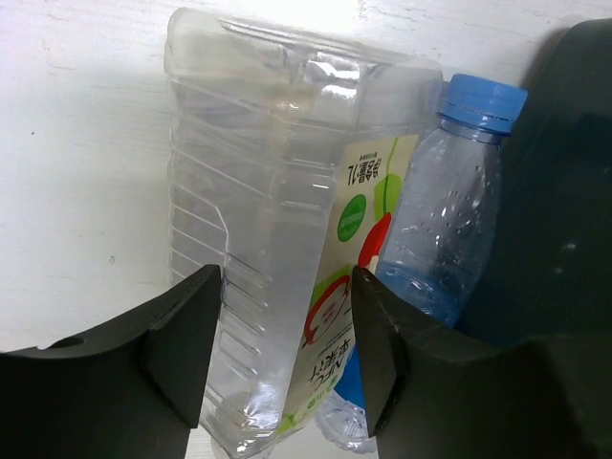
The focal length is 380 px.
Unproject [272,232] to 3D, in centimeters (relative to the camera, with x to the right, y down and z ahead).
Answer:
(-0.9, 0.0, 12.4)

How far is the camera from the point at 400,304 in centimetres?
10.2

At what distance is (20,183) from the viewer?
189mm

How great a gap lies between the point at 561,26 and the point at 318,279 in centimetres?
18.2

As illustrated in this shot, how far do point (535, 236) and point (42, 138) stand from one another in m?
0.247

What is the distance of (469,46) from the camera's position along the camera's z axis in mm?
185

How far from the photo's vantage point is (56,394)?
0.172 feet

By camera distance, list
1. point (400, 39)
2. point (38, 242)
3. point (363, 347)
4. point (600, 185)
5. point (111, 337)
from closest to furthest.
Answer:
point (111, 337), point (363, 347), point (600, 185), point (400, 39), point (38, 242)

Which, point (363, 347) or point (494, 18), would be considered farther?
point (494, 18)

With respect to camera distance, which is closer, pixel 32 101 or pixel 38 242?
pixel 32 101

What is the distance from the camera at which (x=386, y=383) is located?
0.091m

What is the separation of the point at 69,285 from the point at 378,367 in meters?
0.198

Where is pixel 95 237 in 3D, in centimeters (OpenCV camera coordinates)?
(-11.4, 0.3, 20.8)

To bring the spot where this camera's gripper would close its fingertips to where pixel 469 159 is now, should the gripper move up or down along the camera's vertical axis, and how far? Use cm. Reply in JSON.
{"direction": "up", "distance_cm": 5.0}

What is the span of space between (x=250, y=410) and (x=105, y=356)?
0.110 m

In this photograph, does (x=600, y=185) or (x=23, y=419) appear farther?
(x=600, y=185)

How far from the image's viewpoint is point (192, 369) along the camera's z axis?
111mm

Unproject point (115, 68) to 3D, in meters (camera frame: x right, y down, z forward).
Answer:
(-0.084, -0.075, 0.170)

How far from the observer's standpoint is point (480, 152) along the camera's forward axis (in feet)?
0.538

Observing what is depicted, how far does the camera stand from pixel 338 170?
0.376ft

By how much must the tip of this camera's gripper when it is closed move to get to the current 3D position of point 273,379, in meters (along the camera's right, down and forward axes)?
(-0.005, 0.042, 0.001)

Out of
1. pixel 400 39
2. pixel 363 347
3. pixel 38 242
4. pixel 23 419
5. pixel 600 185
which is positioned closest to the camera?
pixel 23 419

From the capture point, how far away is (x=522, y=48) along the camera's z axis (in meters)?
0.189

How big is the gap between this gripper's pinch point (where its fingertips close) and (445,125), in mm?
95

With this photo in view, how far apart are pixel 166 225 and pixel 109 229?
3.1cm

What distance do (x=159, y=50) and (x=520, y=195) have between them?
0.638 ft

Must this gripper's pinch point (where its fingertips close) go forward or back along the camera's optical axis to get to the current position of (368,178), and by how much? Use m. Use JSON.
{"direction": "back", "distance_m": 0.024}
